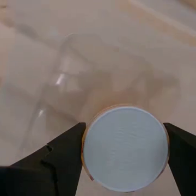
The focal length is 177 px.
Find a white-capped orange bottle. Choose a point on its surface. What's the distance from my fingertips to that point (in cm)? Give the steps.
Where the fingertips would meet: pixel (125, 129), depth ≈ 10.9 cm
White-capped orange bottle: pixel (125, 146), depth ≈ 8.7 cm
Forward = object depth - fingertip depth = 8.7 - 10.9 = -2.2 cm
Right of the fingertips ≈ -0.2 cm
Down from the fingertips ≈ 0.5 cm
Distance = √(forward² + right² + down²) = √((-2.2)² + (-0.2)² + 0.5²) = 2.3 cm
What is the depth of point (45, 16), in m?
0.144
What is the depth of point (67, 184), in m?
0.074
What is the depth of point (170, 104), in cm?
16.0
